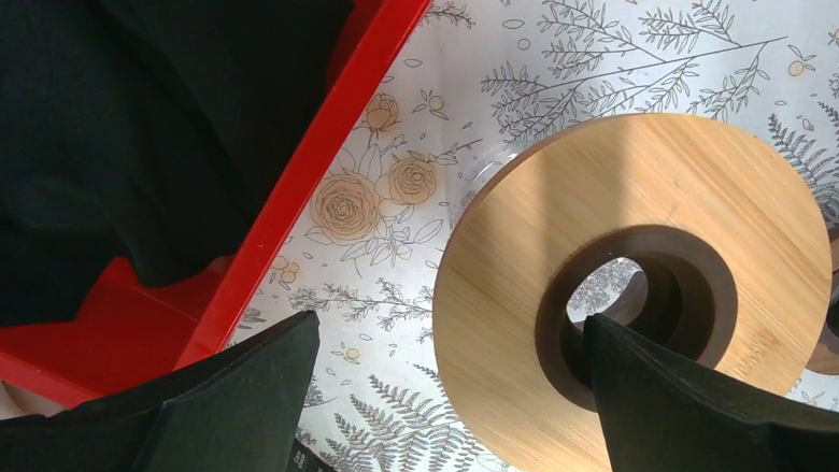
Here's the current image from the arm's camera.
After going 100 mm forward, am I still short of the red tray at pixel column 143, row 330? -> No
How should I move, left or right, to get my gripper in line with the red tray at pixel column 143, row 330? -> From what I can see, left.
